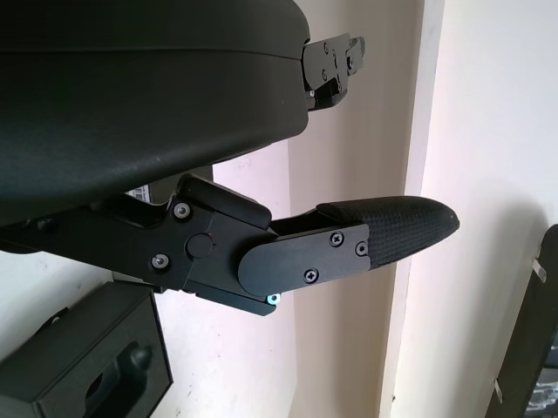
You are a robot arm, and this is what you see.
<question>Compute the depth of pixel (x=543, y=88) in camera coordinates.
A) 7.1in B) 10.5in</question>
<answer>A</answer>
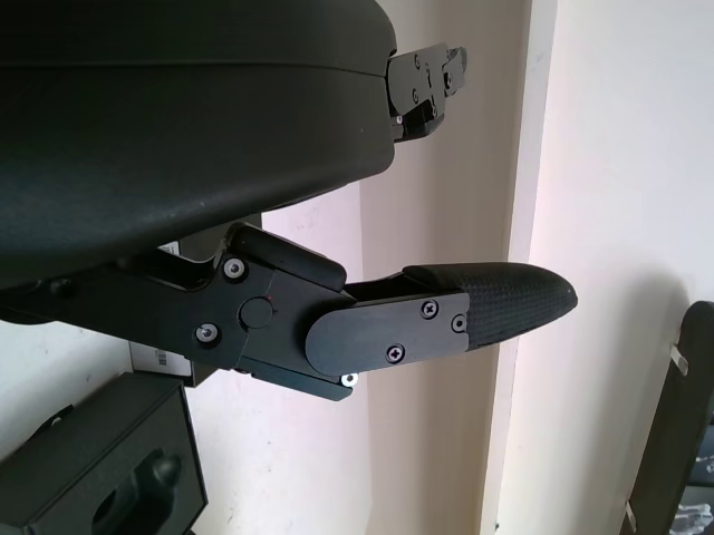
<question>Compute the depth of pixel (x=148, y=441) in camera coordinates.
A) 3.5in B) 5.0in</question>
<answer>A</answer>
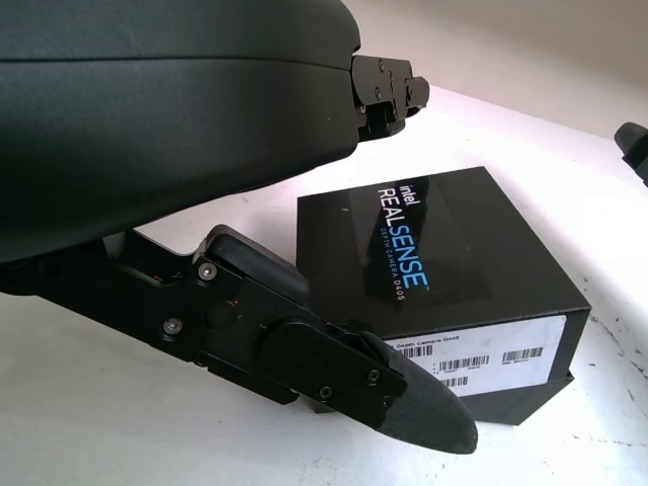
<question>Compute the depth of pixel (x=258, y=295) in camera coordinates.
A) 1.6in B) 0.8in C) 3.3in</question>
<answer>C</answer>
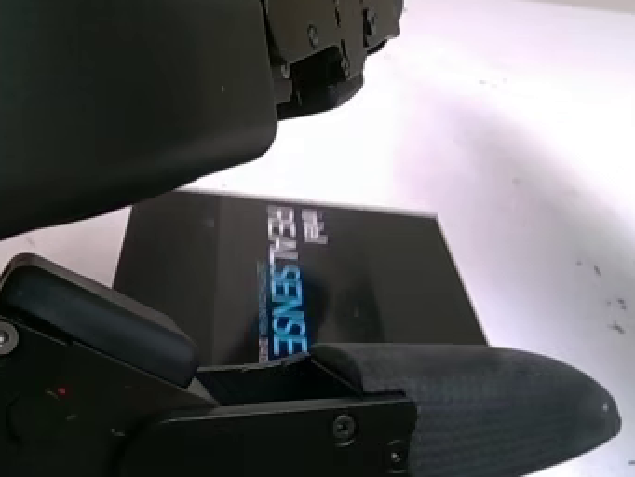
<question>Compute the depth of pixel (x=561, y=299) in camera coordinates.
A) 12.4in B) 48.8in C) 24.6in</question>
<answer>A</answer>
